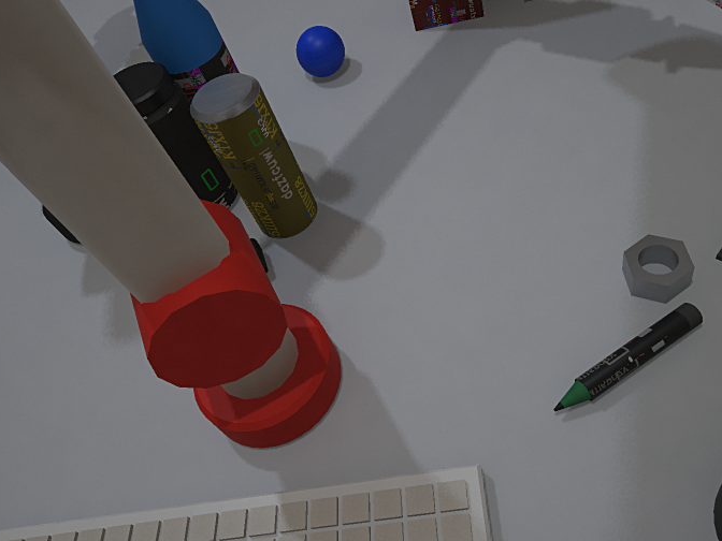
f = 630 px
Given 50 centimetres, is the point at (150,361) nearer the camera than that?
yes
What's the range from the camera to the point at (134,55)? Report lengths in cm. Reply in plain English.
I'd estimate 81.1 centimetres.
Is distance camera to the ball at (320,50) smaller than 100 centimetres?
yes
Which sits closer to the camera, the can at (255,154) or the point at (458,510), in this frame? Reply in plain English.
The point at (458,510) is in front.
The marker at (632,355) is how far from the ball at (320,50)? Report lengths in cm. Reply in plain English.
Looks like 42.7 centimetres.
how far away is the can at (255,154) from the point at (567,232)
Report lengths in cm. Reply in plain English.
About 23.8 centimetres apart.
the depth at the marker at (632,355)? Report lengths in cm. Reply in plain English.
Somewhere near 37.1 centimetres.
